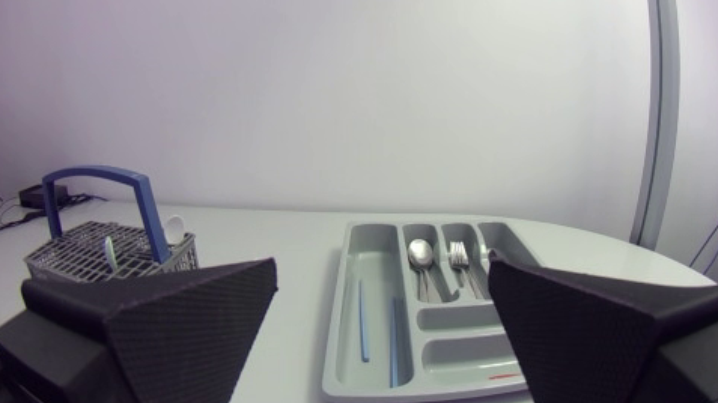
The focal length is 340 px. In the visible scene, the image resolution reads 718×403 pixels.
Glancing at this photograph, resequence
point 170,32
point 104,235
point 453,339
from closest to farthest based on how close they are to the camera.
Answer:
point 453,339 < point 104,235 < point 170,32

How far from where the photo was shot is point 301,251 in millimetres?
611

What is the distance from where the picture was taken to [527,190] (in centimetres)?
77.1

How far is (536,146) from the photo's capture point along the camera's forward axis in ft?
2.412

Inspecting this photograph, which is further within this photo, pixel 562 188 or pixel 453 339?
pixel 562 188

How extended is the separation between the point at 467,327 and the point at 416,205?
46.4cm

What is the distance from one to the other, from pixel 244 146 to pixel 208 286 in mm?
790

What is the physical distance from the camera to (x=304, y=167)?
80.4 cm

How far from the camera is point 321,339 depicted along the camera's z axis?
38.3 cm

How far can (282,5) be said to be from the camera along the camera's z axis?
0.686 metres

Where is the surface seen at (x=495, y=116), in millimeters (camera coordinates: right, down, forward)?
(313, -194, 724)

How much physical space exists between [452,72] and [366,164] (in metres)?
0.288

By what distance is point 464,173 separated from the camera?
774 mm

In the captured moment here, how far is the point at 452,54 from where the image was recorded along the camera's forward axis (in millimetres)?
690

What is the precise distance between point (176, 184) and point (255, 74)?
378 mm

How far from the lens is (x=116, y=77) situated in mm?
776

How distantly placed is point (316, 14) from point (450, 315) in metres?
0.671

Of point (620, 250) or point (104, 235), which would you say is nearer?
point (104, 235)

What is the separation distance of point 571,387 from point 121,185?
114.6cm

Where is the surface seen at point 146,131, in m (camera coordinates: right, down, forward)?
(-0.601, -0.185, 0.817)

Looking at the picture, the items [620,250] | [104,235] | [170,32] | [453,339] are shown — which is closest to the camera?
[453,339]

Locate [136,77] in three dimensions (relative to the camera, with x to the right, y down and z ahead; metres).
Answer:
(-0.637, -0.334, 0.771)

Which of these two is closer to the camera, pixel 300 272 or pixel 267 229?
pixel 300 272
